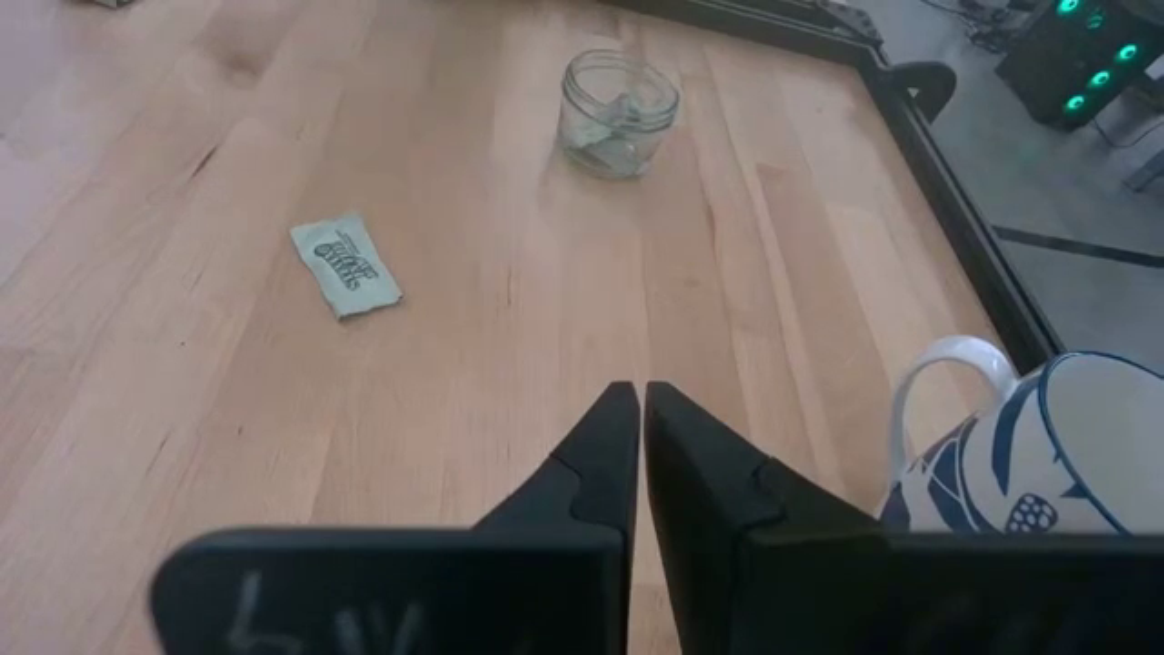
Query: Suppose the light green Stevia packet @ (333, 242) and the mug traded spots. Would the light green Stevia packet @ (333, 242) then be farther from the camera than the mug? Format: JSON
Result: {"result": "no"}
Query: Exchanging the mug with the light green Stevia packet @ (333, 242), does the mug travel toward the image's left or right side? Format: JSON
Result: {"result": "left"}
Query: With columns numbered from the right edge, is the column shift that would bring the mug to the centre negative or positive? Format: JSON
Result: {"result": "positive"}
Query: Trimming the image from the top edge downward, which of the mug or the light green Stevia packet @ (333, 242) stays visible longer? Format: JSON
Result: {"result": "the mug"}
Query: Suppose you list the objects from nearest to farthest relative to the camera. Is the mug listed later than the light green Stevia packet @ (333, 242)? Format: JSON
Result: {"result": "no"}
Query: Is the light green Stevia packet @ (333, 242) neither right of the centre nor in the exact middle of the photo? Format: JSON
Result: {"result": "yes"}
